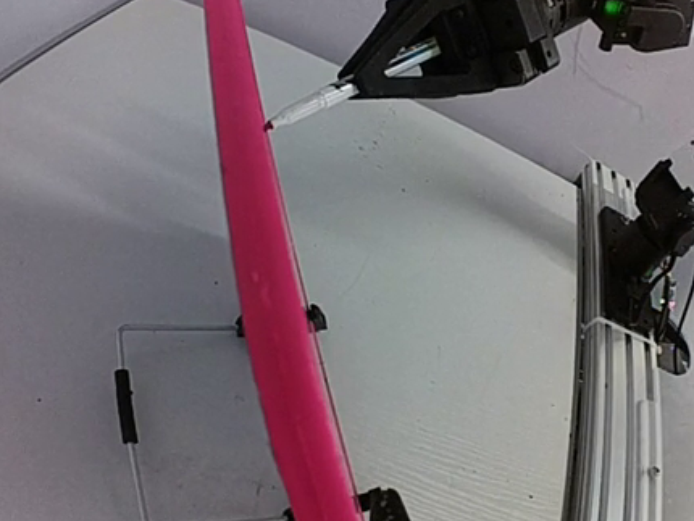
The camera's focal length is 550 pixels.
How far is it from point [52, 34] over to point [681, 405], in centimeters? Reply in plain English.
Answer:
Between point [52, 34] and point [681, 405], the distance is 89.9 centimeters.
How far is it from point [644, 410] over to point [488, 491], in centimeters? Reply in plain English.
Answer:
Between point [644, 410] and point [488, 491], the distance is 21.7 centimeters.
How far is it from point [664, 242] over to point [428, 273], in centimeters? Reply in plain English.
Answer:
Between point [664, 242] and point [428, 273], the distance is 28.7 centimeters.
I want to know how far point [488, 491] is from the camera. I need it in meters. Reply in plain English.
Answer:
From the lens, point [488, 491] is about 0.414 meters away.
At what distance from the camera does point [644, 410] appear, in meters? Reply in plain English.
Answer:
The camera is separated from point [644, 410] by 0.504 meters.
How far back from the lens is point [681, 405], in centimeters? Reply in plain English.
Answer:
Along the camera's viewing axis, point [681, 405] is 52.9 centimeters out.
